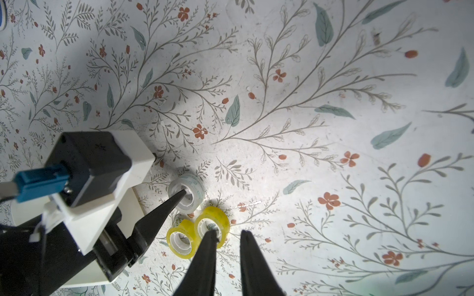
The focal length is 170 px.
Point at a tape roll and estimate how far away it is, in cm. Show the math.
Position in the image: (213, 219)
Endpoints: (197, 217), (228, 233)
Span in pixels = sqrt((228 - 197)^2 + (233 - 217)^2) = 35 px
Real span ≈ 4.4 cm
Distance = focal length * real span / span in pixels = 170 * 4.4 / 35 = 21.4 cm
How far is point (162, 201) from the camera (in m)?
0.259
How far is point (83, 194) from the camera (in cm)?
9.5
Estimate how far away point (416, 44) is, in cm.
13.2
